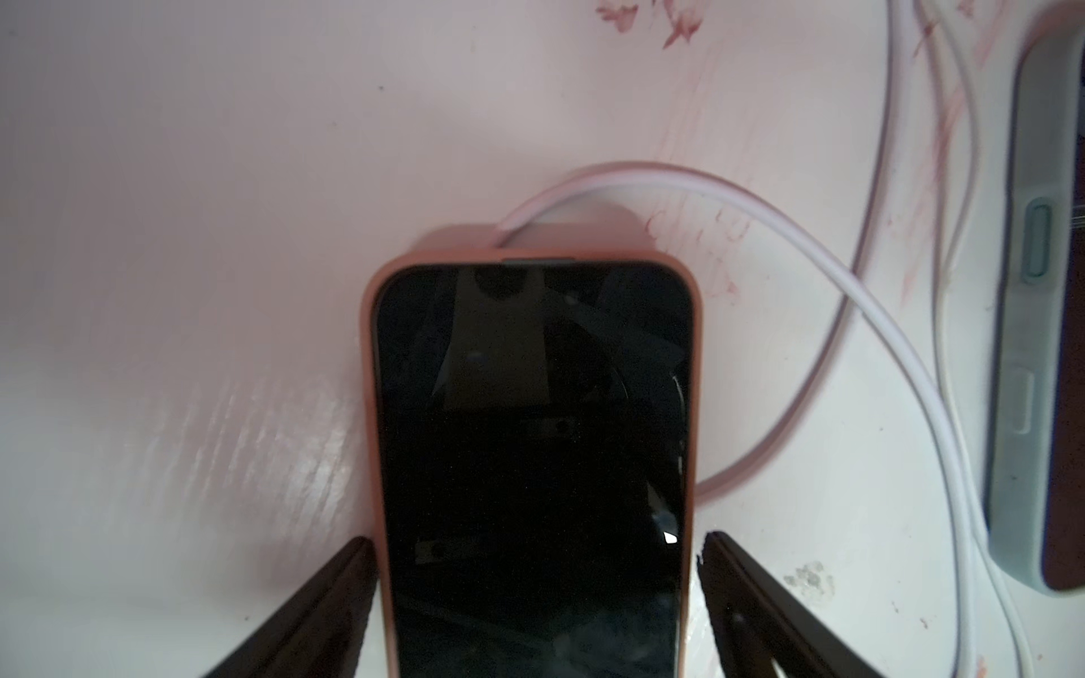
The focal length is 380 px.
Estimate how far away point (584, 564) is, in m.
0.09
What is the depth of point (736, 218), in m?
0.10
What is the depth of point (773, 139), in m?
0.10
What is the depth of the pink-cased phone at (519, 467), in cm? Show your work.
Real span ≈ 7.3 cm
Edge pixels: (379, 467), (686, 467)
Span in the image = 686 - 379 = 307 px
Depth = focal length * real span / span in the image = 380 * 7.3 / 307 = 9.0 cm
